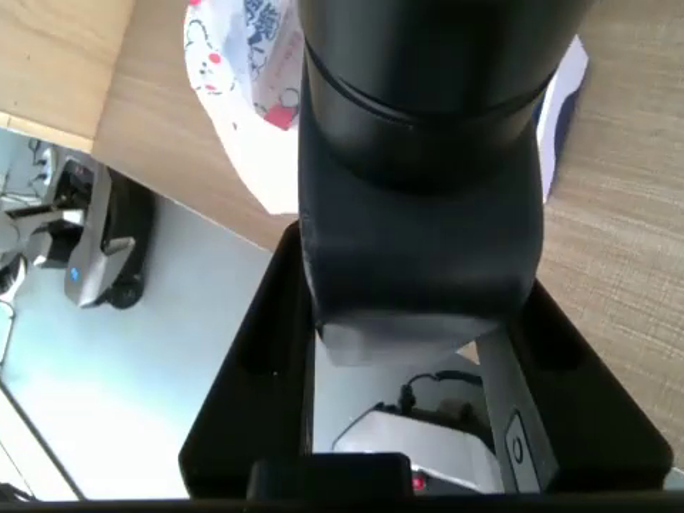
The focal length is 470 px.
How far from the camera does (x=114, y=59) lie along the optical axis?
690mm

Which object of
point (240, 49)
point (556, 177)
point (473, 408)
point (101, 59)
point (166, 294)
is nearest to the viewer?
point (556, 177)

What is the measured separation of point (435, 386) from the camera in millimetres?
1051

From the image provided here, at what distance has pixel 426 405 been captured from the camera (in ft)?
3.443

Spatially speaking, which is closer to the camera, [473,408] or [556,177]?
[556,177]

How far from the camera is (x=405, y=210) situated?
0.074 m

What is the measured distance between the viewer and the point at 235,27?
470 mm

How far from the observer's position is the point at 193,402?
1.525 metres

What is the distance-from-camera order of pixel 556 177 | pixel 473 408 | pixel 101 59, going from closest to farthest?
pixel 556 177
pixel 101 59
pixel 473 408

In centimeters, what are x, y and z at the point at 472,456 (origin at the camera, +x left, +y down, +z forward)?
(-24.7, 37.8, 87.3)

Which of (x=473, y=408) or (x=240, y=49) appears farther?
(x=473, y=408)

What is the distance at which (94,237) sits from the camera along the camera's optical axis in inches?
64.34

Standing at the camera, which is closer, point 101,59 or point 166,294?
point 101,59

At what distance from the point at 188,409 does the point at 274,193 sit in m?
1.336

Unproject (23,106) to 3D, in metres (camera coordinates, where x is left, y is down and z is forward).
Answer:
(0.441, -0.209, 0.646)

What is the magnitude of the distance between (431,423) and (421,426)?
2.1 centimetres

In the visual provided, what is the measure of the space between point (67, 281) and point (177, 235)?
0.478 metres

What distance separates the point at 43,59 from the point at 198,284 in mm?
964

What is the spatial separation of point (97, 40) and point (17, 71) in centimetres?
11.7

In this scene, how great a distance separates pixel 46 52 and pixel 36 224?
120.3 centimetres

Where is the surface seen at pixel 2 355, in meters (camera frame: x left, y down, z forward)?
(1.800, 0.526, 2.476)

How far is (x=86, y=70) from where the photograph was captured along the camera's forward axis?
2.245ft

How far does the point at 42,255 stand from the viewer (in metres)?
1.771
